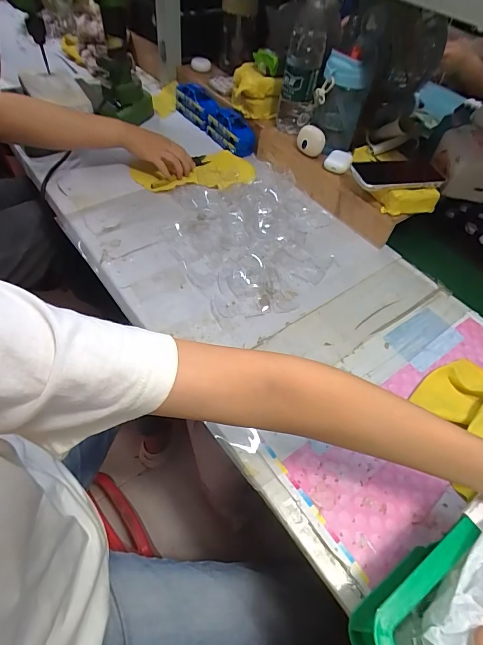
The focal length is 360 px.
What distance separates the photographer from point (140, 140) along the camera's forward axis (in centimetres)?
64.8

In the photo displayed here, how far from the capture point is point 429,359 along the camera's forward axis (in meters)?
0.503

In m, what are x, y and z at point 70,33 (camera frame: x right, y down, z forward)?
(-0.480, -0.810, 1.014)

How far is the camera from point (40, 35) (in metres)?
0.650

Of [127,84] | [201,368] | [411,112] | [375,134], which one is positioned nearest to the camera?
[201,368]

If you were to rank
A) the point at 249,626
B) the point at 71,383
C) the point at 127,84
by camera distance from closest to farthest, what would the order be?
the point at 71,383
the point at 249,626
the point at 127,84

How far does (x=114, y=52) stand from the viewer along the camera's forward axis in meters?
0.746

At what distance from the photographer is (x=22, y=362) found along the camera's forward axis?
0.191m

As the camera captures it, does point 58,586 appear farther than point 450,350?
No

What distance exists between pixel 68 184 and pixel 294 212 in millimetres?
411

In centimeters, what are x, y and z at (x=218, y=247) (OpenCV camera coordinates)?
(-3.7, -12.3, 59.7)

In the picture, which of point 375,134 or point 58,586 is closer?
point 58,586

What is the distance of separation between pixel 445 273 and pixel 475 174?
0.177 metres

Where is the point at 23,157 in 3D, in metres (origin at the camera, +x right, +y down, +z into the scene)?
(-0.423, -0.320, 0.700)

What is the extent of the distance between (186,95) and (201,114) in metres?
0.062

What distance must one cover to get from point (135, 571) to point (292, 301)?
0.448 meters

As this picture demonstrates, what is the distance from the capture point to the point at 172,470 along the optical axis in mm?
1033

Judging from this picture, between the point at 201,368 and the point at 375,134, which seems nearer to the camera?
the point at 201,368

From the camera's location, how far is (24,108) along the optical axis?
1.825ft

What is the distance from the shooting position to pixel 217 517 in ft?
3.294

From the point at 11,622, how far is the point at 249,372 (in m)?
0.236

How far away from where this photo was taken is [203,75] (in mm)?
878

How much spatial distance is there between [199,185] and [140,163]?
11.9 centimetres
